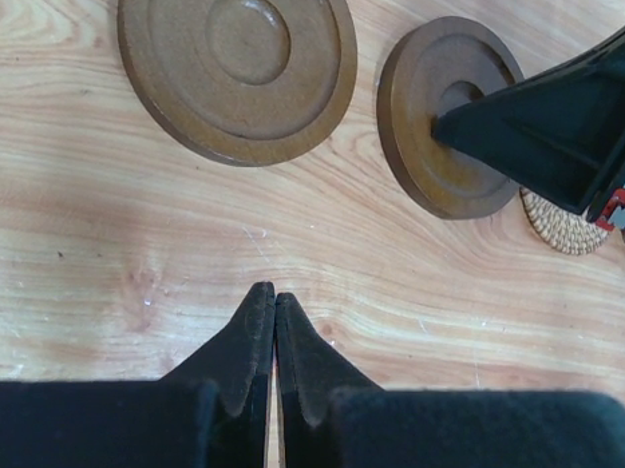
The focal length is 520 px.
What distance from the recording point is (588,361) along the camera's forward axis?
0.36 metres

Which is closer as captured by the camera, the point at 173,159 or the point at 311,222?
the point at 173,159

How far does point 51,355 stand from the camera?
0.18 m

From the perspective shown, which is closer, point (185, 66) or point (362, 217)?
point (185, 66)

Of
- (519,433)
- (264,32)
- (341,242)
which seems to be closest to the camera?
(519,433)

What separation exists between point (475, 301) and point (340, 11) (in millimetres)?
174

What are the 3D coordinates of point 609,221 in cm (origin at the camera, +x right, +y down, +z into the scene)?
(12.5, -0.5, 22.8)

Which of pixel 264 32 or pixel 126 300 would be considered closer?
pixel 126 300

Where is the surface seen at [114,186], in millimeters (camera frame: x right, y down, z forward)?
(-77, -19, 199)

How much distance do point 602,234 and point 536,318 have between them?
8.5 cm

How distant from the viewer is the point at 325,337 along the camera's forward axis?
249mm

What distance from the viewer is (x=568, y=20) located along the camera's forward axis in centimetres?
35.8

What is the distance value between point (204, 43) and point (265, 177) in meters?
0.06

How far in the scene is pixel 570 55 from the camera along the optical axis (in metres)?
0.36

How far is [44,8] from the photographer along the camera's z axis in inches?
7.35

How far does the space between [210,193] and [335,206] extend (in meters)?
0.06

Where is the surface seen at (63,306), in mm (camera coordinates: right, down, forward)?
(-93, 27, 188)

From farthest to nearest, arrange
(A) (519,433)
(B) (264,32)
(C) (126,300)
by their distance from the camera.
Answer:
(B) (264,32) → (C) (126,300) → (A) (519,433)

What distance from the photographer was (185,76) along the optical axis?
206mm

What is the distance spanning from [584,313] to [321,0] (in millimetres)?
267

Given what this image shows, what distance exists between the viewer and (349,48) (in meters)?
0.25

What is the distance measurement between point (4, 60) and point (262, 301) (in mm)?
135

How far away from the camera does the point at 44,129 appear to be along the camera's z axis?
0.610ft
